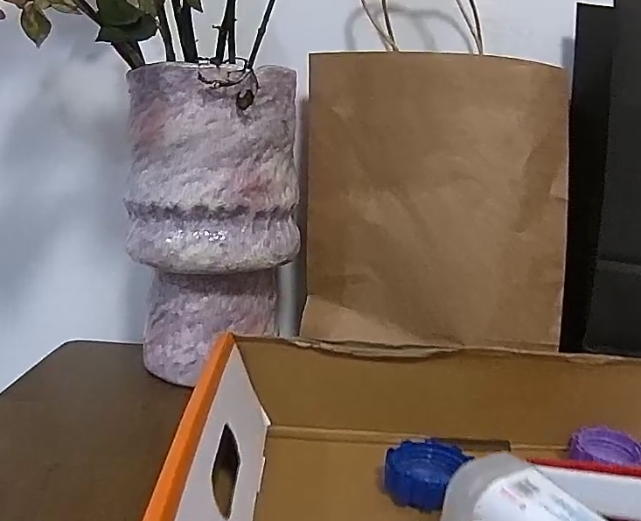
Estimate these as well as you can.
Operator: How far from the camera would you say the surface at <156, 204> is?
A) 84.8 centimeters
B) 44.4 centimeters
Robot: B
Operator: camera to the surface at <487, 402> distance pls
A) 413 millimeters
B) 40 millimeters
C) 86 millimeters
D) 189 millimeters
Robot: A
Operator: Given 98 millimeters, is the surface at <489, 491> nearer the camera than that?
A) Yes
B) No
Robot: B
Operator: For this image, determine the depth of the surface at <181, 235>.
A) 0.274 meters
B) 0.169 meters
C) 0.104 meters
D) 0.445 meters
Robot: D
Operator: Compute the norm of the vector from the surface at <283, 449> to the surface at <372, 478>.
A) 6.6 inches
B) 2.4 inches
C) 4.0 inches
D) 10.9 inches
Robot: B
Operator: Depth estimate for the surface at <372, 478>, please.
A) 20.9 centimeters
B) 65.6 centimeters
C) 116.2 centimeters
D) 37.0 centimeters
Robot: D
